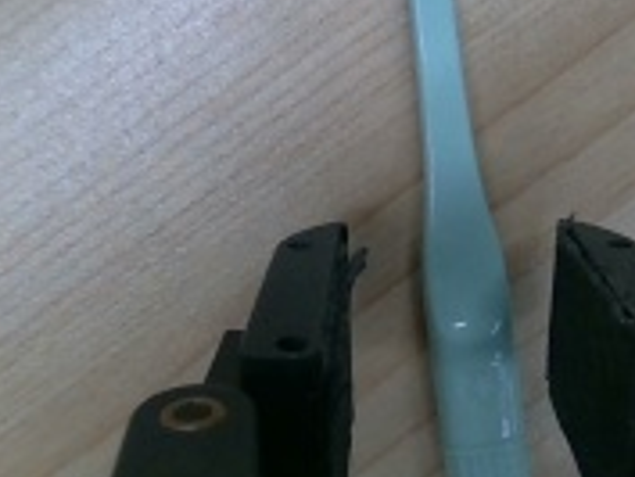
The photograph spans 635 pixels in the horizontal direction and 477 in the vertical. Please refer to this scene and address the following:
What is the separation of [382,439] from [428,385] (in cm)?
1.2

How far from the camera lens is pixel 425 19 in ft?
0.35

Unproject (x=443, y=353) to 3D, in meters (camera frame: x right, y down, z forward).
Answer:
(0.019, 0.017, 0.114)

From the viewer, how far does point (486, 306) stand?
0.11 m

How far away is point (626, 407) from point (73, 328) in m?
0.08

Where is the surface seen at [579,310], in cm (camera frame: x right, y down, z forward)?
(2.9, 0.8, 8.5)

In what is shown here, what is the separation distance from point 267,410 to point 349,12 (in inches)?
2.40

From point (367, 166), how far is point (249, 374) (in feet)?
0.16

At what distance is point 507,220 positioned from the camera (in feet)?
0.38

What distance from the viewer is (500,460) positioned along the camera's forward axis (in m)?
0.12

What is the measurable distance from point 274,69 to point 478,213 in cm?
3.6

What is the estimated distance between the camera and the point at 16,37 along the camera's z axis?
0.11 m

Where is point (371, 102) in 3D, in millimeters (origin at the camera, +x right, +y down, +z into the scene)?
(8, -20, 112)

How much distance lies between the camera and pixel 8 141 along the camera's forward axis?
0.380 feet

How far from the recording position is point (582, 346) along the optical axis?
0.278 ft

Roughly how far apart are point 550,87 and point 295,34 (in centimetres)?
3.7

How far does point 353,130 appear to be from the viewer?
0.11 m

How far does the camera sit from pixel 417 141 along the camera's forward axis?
113 millimetres
